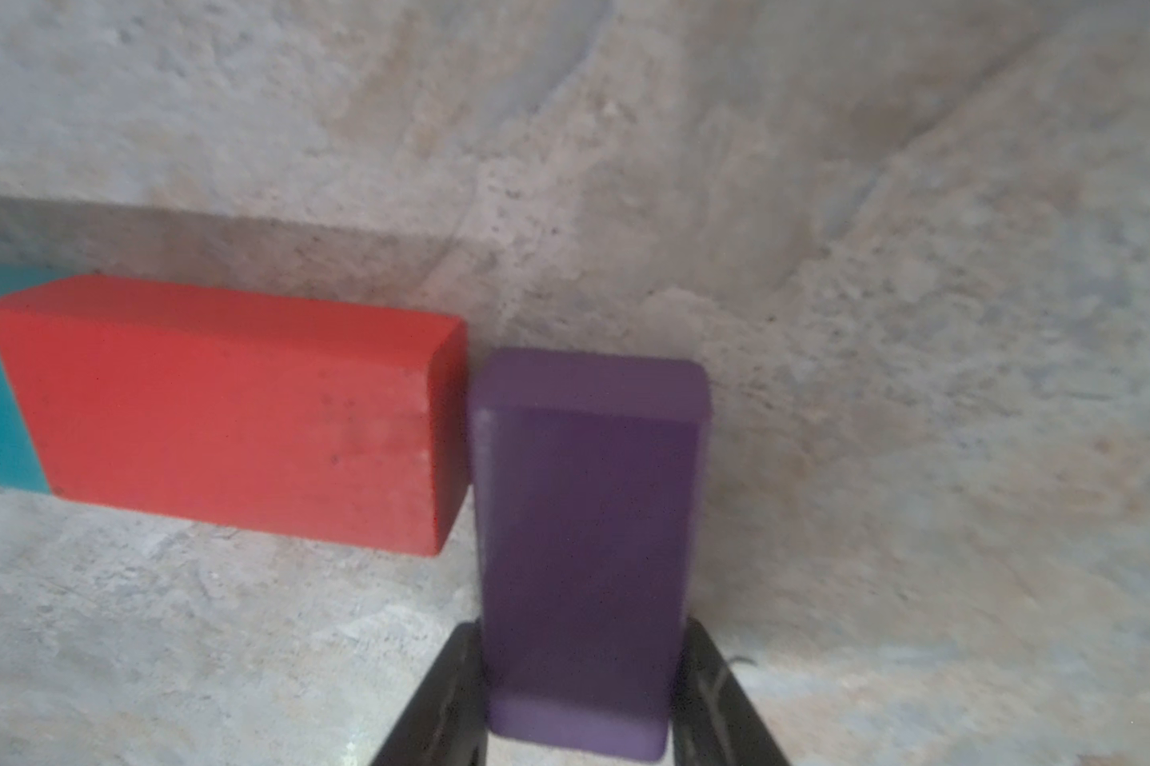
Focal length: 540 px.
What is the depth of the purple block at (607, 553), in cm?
7.3
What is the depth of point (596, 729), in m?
0.086
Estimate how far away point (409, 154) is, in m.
0.072
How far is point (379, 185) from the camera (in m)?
0.074
